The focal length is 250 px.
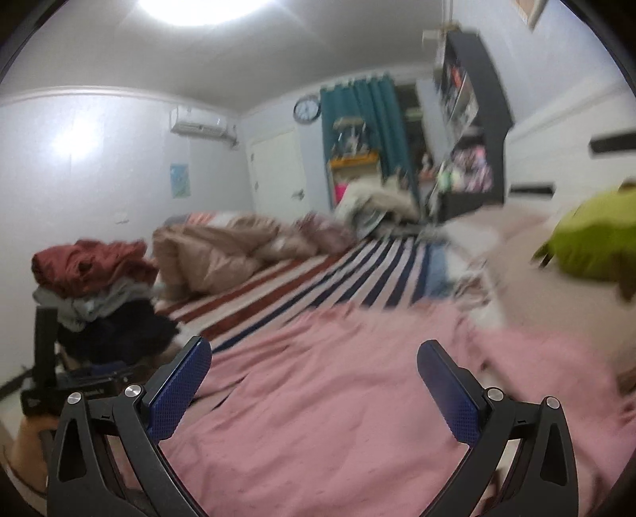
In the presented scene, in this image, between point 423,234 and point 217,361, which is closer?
point 217,361

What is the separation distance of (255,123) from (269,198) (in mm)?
1332

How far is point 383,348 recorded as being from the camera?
0.39 metres

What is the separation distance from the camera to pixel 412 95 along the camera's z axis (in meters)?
2.43

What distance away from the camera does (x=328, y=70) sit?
2.46 meters

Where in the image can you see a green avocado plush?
[596,242]

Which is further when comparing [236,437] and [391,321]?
[391,321]

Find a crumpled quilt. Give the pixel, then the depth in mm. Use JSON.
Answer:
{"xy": [223, 250], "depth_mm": 933}

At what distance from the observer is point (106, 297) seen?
1.031 ft

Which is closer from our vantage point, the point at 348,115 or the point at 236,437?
the point at 236,437

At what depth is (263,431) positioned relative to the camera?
9.76 inches

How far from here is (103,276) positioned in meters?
0.30

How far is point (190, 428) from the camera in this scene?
24.6 centimetres

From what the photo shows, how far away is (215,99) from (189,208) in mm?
1718

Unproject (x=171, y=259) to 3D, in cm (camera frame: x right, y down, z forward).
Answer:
(-47.1, -3.7, 72.6)

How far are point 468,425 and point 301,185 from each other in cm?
358.0

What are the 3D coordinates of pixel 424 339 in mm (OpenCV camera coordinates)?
(194, 119, 382)

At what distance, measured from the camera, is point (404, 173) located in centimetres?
265.2

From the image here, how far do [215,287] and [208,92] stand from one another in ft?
10.32
